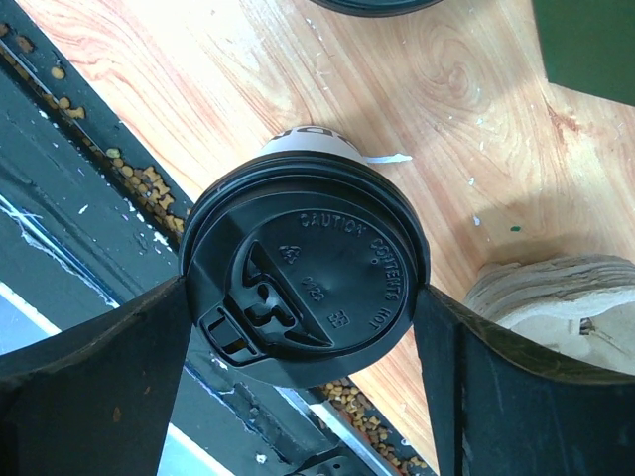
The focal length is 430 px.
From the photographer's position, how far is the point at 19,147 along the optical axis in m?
0.253

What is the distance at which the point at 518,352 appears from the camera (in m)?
0.082

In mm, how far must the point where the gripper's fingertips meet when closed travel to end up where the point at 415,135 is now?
132

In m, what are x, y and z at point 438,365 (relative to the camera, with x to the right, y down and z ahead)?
(0.032, 0.033, 0.111)

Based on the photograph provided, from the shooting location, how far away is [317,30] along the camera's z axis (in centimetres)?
21.7

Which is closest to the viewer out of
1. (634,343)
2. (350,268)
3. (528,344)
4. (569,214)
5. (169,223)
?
(528,344)

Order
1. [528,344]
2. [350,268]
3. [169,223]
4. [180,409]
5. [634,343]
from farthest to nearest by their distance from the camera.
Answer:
[180,409] > [169,223] > [634,343] > [350,268] > [528,344]

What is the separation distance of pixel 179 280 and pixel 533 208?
8.43 inches

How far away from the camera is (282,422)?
13.87 inches

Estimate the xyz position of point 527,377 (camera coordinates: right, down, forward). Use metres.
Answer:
(0.032, 0.021, 0.064)

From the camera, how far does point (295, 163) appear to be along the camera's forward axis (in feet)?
0.418

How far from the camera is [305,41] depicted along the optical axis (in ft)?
0.720

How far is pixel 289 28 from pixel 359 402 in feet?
0.952

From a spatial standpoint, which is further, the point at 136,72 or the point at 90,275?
the point at 90,275

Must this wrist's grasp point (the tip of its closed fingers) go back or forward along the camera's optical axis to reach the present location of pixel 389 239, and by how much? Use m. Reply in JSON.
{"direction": "back", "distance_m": 0.022}

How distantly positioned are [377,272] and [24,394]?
0.094 m

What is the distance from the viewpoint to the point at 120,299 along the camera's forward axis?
0.299 metres

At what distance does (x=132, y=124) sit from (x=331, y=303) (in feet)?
0.579

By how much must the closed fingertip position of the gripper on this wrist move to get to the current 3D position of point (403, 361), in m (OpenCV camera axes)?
(0.069, 0.074, 0.166)

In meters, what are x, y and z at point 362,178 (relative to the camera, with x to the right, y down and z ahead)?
(0.014, -0.018, 0.130)

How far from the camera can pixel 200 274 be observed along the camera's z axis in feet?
0.435

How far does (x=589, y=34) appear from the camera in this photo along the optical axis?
0.558 ft

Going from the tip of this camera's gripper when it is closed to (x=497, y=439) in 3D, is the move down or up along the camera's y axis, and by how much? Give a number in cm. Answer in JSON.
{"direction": "down", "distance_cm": 1.8}

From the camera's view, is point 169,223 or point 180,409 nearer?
point 169,223

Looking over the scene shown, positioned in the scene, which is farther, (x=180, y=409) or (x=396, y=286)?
(x=180, y=409)

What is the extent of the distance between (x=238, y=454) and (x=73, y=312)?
7.15 inches

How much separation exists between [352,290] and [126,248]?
7.95 inches
